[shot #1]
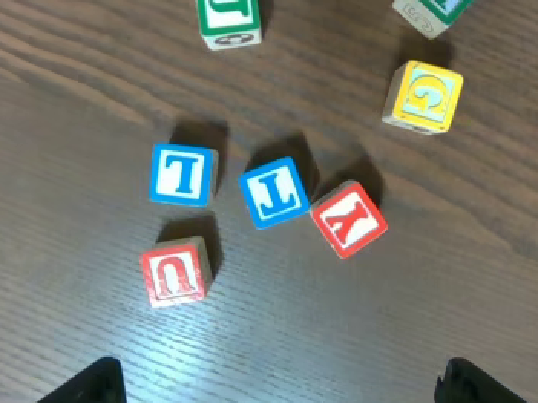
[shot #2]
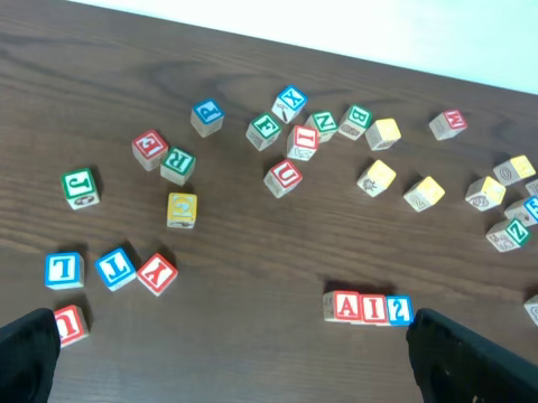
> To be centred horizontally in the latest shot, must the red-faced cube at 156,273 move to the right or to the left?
right
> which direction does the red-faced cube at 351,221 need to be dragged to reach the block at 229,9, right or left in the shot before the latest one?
left
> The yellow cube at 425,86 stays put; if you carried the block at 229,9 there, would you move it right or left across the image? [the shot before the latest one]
right
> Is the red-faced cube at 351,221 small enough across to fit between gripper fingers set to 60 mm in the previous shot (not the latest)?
yes
